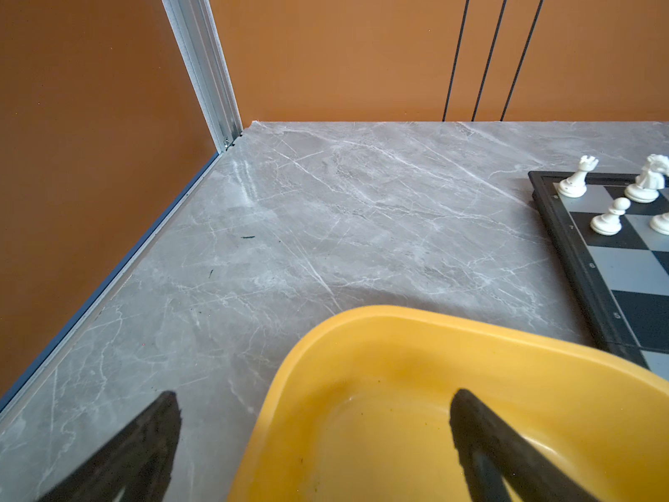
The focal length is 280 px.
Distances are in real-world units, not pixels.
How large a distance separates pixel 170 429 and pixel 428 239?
221 mm

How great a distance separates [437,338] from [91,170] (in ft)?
1.121

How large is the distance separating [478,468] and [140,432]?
3.75 inches

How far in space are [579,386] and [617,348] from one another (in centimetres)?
7.1

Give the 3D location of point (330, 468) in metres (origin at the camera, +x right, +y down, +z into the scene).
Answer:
(-0.002, 0.102, 0.143)

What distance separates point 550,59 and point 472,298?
316 millimetres

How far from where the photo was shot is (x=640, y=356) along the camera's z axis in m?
0.159

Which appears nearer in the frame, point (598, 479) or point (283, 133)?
point (598, 479)

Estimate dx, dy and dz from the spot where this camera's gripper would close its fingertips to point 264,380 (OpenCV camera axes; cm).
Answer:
(-3.8, 2.8, 8.4)

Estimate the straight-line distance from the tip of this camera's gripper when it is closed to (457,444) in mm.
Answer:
48

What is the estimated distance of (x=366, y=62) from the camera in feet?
1.238

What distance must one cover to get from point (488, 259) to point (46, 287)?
1.257ft

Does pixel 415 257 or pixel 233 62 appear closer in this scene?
pixel 415 257

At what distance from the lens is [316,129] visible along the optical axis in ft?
1.334

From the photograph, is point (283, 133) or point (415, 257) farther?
point (283, 133)

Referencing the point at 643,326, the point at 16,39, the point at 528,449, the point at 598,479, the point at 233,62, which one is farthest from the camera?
the point at 233,62

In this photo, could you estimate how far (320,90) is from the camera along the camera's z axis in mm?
411

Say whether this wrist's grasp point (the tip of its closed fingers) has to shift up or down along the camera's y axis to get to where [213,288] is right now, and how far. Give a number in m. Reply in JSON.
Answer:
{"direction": "up", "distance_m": 0.020}

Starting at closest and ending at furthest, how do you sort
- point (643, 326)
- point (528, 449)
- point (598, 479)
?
point (528, 449)
point (598, 479)
point (643, 326)

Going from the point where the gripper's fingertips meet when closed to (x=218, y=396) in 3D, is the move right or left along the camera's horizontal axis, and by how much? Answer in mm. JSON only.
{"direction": "left", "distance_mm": 66}

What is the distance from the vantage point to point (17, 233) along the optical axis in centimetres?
21.5

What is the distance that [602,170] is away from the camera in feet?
0.977

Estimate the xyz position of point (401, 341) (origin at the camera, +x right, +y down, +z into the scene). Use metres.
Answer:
(0.030, 0.039, 0.134)

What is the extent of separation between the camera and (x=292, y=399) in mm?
123

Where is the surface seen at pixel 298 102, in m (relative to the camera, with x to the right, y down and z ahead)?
(-0.057, -0.214, 0.428)

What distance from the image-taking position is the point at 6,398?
21.1cm

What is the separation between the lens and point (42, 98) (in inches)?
8.81
